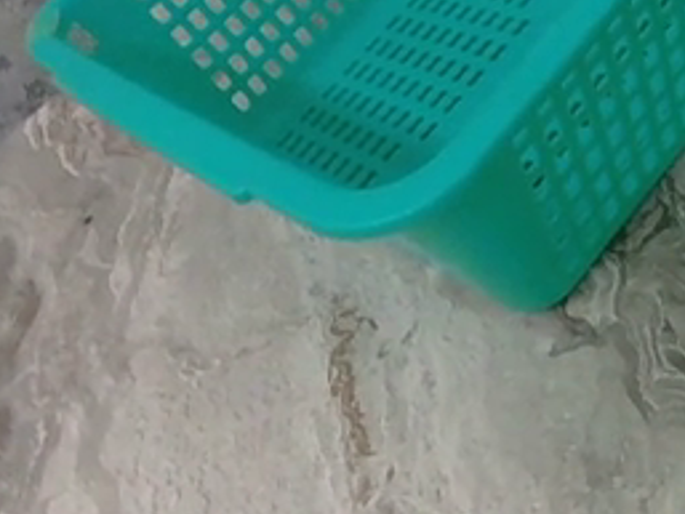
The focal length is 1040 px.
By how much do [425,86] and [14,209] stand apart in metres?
0.248

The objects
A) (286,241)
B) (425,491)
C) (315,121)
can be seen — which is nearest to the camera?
(425,491)

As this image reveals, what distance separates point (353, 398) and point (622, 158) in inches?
4.78

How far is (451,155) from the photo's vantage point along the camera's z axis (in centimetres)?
24.3

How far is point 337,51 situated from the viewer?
482 mm

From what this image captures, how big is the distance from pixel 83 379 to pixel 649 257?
0.237 meters

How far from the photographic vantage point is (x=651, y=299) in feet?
1.049

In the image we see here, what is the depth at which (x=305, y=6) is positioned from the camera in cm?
47.4

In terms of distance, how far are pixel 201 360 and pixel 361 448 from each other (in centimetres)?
9.1

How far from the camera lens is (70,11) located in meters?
0.421

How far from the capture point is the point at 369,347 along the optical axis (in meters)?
0.370

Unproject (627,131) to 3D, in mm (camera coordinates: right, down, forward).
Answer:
(85, -37, 305)

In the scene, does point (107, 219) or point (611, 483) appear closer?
point (611, 483)

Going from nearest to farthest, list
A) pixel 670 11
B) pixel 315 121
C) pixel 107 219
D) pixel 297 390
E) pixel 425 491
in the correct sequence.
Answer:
pixel 670 11 < pixel 425 491 < pixel 297 390 < pixel 315 121 < pixel 107 219

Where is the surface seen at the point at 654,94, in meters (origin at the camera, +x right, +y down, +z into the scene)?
(0.093, -0.049, 0.305)

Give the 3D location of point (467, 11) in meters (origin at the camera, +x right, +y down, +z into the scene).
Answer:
(0.056, -0.109, 0.453)

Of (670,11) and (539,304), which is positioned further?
(539,304)

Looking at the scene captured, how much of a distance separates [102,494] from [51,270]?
0.145 meters

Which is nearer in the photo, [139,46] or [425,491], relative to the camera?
[425,491]

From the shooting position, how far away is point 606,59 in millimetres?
277

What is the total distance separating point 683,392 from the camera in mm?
297

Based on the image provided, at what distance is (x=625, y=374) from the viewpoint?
1.018ft

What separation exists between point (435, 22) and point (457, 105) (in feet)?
0.207
